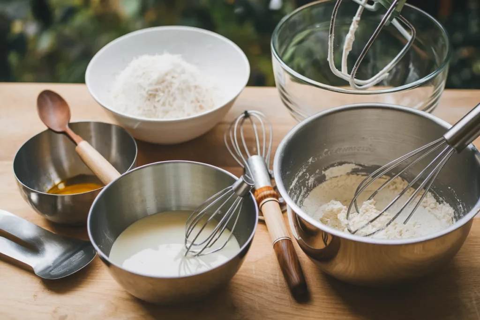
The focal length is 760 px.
The stainless steel mixing bowl seen at column 159, row 199 is roughly 0.183 m across.
The bowl of honey seen at column 67, row 169 is roughly 0.157 m across.
Taking its longest dimension, the white ceramic bowl seen at column 190, row 50 measures about 0.236 m.
A straight line from the whisk with wooden handle seen at column 266, row 193 to the wooden spoon seen at column 60, row 122 would be 0.286 m long.
Relative to the camera, the stainless steel mixing bowl seen at column 159, row 199 sits at a depth of 0.895 m.
